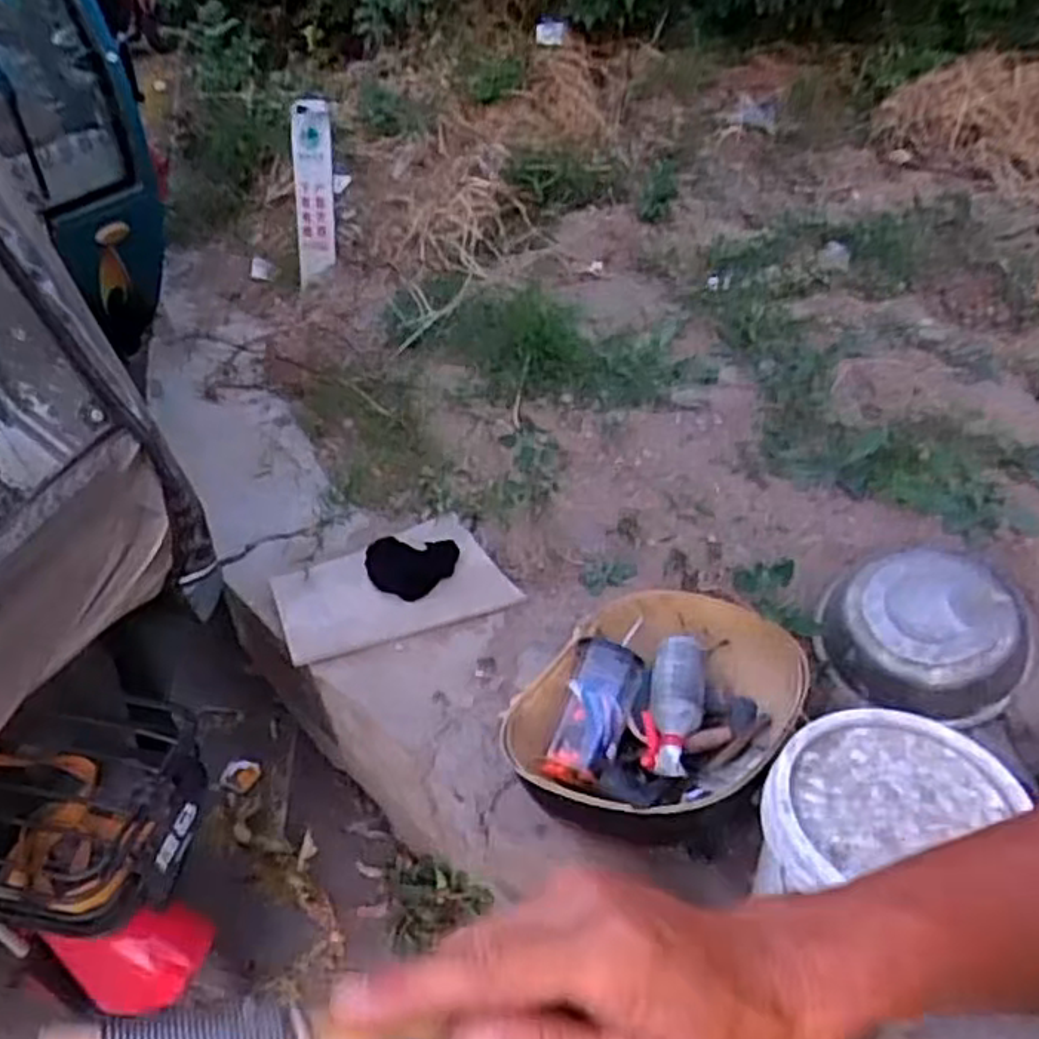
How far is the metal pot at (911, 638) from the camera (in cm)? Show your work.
Edges: (815, 641), (1035, 641)
Actual size ~ 30.8 cm
Size in pixels = 1035 - 815 = 220 px
Focal length ~ 910 px
Depth = focal length * actual size / size in pixels = 910 * 30.8 / 220 = 127.4 cm
